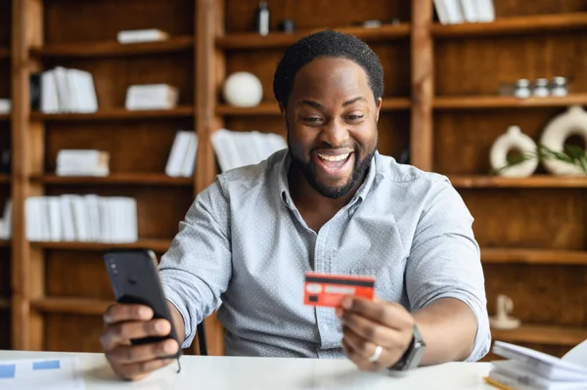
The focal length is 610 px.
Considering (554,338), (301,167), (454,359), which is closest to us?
(454,359)

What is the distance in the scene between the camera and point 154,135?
136 inches

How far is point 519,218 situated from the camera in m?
2.96

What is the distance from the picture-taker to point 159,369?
106cm

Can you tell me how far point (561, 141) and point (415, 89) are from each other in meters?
0.69

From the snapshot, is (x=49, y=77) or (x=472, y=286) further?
(x=49, y=77)

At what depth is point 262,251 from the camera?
147 cm

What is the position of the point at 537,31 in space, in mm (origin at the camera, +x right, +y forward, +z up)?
(1150, 2883, 770)

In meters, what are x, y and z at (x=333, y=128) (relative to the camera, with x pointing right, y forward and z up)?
(0.09, 1.42, 0.15)

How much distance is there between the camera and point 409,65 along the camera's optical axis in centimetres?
305

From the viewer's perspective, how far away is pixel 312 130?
1446 mm

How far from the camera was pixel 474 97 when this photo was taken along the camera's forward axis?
9.75ft

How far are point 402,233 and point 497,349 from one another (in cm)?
43

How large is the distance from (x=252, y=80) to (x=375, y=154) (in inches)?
67.9

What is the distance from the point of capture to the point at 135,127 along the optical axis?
3.51 meters

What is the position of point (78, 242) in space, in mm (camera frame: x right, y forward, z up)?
(-1171, 3334, -261)

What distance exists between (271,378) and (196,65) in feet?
7.84

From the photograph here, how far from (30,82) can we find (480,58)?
2.41 metres

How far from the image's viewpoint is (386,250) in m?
1.41

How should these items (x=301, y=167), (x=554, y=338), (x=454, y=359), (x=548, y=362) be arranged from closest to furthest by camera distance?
(x=548, y=362), (x=454, y=359), (x=301, y=167), (x=554, y=338)

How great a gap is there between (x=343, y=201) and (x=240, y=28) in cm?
207

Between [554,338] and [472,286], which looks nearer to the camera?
[472,286]

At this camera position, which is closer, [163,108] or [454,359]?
[454,359]
